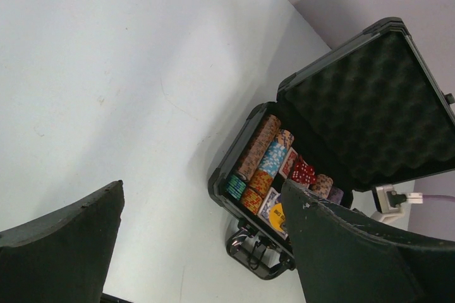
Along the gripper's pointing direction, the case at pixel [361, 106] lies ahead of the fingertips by 29 cm.
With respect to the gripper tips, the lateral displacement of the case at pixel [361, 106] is 28 cm right.
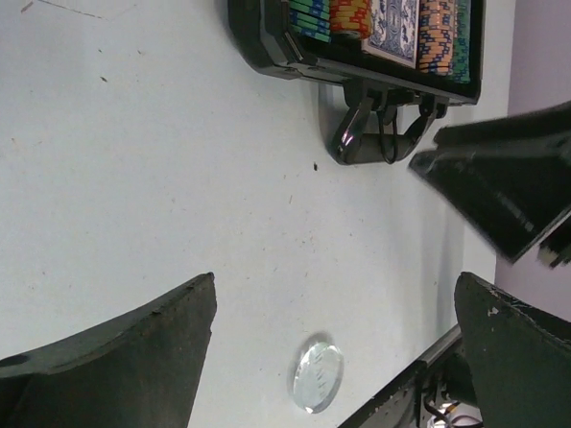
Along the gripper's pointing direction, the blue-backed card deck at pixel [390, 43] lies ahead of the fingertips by 25 cm.
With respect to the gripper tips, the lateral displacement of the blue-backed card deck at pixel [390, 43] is 4 cm right.
